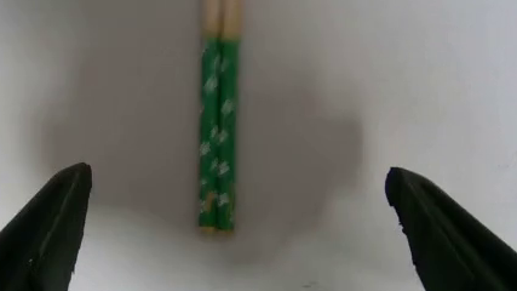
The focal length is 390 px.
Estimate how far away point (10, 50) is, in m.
0.145
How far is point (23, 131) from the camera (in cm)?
15.1
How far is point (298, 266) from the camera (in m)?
0.162
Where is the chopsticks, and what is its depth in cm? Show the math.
Pixel: (217, 114)
Endpoints: (200, 100), (237, 101)
Apparent size = √((237 − 200)² + (101 − 100)²) = 37 px
Physical size ≈ 1.4 cm
Distance from the camera = focal length × physical size ÷ apparent size = 390 × 1.4 ÷ 37 = 14.8 cm
